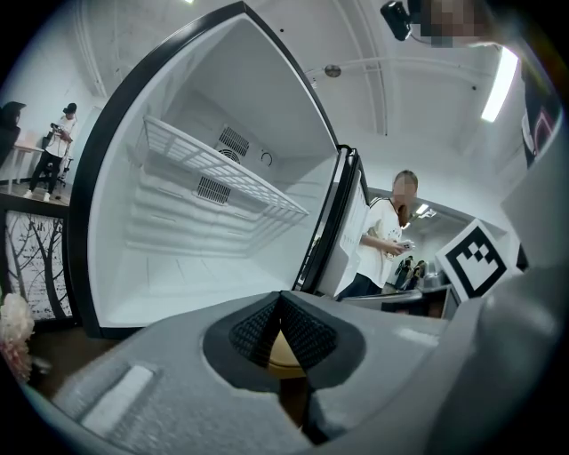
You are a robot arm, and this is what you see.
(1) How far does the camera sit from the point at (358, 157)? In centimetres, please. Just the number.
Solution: 33.6
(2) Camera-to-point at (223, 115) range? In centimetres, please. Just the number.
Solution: 27.7
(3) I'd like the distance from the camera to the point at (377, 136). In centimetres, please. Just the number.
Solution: 214.0
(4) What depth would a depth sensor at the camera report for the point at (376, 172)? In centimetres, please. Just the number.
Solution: 211.4
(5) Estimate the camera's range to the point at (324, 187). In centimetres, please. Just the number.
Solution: 35.0
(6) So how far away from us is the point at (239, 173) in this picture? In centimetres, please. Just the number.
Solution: 19.4
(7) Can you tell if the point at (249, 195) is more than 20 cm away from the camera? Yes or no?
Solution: yes
